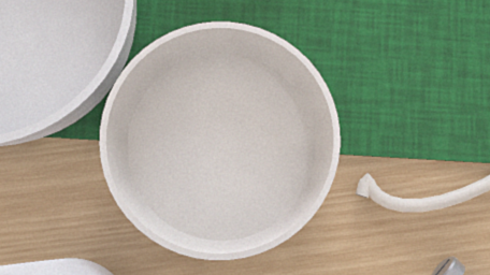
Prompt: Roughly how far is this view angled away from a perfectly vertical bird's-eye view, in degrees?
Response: 7 degrees

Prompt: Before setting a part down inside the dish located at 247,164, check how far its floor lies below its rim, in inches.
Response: 1.1 inches

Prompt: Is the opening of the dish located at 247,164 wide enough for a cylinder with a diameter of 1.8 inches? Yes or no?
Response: Yes

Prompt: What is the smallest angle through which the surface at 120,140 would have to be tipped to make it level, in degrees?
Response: 77 degrees

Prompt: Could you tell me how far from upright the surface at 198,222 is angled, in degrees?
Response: 90 degrees

